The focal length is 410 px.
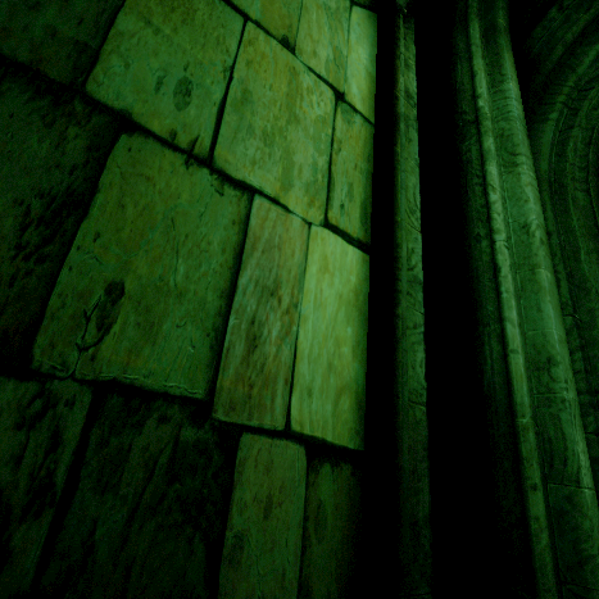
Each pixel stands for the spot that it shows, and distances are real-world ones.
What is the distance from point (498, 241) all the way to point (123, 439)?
162 cm

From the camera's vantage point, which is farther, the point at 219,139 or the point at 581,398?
the point at 581,398

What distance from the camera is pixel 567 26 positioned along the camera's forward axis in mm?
2429

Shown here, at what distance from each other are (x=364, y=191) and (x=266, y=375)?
3.06 feet

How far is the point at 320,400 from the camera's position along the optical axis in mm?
1321

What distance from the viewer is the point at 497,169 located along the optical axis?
1930mm

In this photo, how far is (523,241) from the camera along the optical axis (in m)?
1.85

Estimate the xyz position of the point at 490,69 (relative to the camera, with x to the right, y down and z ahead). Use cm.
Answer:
(110, -132, 227)

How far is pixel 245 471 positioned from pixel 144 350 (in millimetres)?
410

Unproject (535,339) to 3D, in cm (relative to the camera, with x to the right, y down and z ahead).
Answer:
(94, 15, 170)

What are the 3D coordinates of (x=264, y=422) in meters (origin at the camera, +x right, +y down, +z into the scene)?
(-0.10, 0.33, 1.17)

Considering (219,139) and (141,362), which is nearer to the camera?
(141,362)

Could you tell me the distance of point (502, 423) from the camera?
62.8 inches

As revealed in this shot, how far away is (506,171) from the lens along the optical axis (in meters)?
2.01

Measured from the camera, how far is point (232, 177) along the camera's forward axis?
126cm

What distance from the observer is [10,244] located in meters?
0.84

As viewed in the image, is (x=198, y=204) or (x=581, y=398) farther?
(x=581, y=398)

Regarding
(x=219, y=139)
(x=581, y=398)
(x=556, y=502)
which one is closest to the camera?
(x=219, y=139)

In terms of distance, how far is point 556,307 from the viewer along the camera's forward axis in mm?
1744

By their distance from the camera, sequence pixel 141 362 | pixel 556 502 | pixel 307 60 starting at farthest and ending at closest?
pixel 307 60 → pixel 556 502 → pixel 141 362

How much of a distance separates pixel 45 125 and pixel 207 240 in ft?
1.58

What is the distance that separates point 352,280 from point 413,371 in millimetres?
414

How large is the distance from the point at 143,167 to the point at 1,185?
0.33 m
